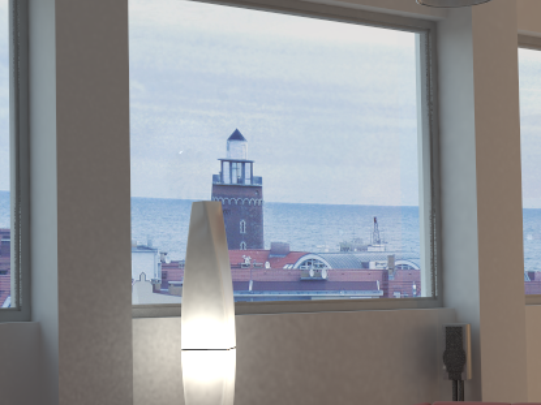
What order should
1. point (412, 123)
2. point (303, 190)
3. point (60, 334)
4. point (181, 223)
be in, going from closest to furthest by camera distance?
point (60, 334) → point (181, 223) → point (303, 190) → point (412, 123)

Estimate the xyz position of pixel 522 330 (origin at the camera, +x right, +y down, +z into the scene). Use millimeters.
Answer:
(1545, 790, 7229)

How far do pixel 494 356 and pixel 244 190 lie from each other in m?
1.90

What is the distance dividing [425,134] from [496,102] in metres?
0.47

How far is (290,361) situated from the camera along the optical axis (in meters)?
6.39

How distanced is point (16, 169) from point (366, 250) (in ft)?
7.57

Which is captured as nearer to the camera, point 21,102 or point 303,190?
point 21,102

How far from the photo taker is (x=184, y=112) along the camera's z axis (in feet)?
20.5

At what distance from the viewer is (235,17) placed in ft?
21.3

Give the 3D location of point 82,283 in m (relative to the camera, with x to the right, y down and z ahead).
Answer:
(-0.89, 0.38, 5.44)

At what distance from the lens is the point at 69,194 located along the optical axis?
5429 mm

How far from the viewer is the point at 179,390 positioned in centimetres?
595

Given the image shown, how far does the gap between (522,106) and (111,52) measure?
331 cm

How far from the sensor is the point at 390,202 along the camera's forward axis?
709cm

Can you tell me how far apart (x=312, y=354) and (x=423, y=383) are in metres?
0.87

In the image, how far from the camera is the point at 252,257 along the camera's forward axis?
6.44 m

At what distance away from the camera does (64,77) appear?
17.9ft

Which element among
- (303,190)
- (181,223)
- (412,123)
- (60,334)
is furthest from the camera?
(412,123)

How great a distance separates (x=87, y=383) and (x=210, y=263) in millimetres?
823

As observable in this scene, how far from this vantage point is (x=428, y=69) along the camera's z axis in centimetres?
734

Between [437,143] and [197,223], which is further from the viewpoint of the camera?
[437,143]

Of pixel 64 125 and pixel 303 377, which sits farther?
pixel 303 377

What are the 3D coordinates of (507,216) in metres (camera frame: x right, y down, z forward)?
(1.45, 0.09, 7.22)
